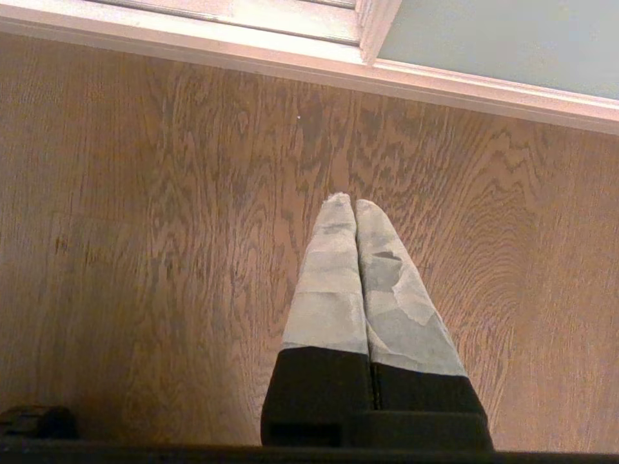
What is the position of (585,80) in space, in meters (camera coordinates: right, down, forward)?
(0.288, -0.158, 0.430)

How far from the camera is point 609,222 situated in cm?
56.7

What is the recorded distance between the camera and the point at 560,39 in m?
0.357

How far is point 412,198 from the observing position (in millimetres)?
557

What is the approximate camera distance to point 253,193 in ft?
1.813

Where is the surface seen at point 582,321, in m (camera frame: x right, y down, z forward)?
(0.380, 0.125, 0.574)

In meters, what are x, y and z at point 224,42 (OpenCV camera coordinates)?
(-0.098, -0.217, 0.479)

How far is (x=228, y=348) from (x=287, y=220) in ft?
0.631

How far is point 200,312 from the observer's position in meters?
0.561

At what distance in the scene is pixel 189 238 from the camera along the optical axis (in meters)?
0.554

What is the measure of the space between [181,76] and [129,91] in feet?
0.228

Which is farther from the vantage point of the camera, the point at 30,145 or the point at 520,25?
the point at 30,145

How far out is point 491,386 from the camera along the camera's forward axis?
0.574 meters

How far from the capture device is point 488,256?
1.854ft

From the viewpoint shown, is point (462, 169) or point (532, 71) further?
point (462, 169)

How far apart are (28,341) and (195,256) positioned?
25.3 centimetres

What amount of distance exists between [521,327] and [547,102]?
298mm

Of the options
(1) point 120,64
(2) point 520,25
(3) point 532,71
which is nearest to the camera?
(2) point 520,25

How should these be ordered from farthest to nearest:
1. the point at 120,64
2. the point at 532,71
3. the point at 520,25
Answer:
the point at 120,64 > the point at 532,71 > the point at 520,25

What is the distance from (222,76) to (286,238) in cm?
22.7

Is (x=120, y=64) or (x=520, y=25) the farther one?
(x=120, y=64)

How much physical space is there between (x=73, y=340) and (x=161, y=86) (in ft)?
1.177

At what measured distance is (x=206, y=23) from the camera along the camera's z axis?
0.474m
